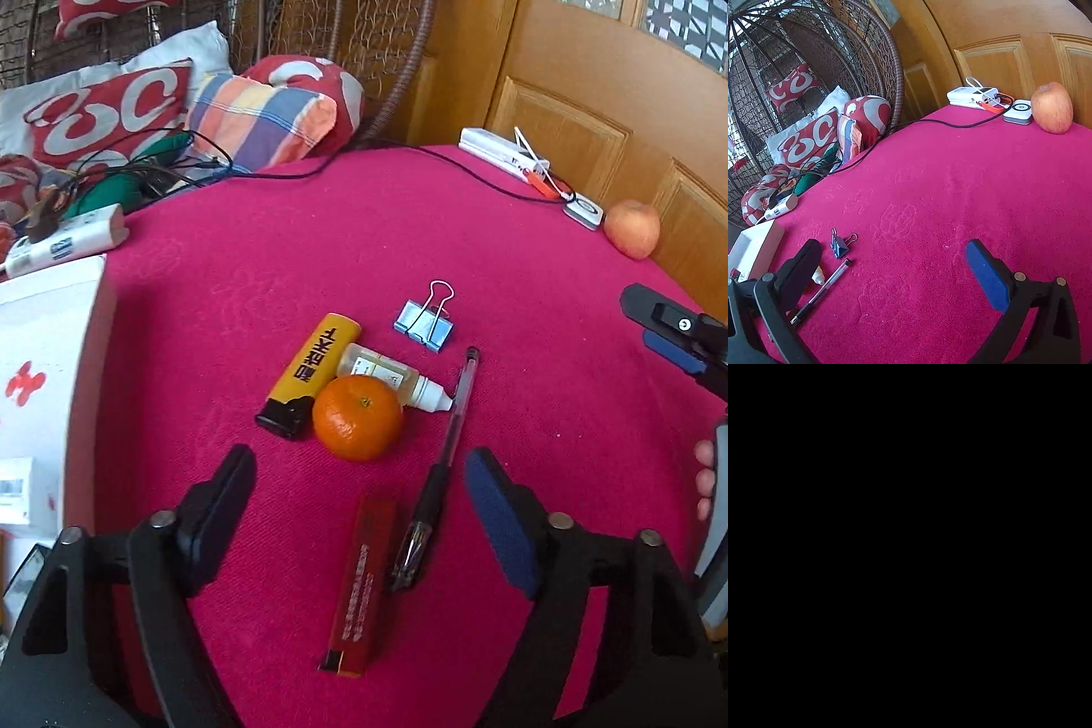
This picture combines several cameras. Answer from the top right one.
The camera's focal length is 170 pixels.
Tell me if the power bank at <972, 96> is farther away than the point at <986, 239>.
Yes

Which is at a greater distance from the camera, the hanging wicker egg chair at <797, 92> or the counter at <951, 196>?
The hanging wicker egg chair

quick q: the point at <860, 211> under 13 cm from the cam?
No

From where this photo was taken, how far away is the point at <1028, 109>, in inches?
Roughly 10.1 in

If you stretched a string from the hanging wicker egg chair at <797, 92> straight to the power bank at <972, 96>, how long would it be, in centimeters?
Roughly 90.0 cm

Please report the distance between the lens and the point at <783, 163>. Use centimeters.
Roughly 72.1 cm

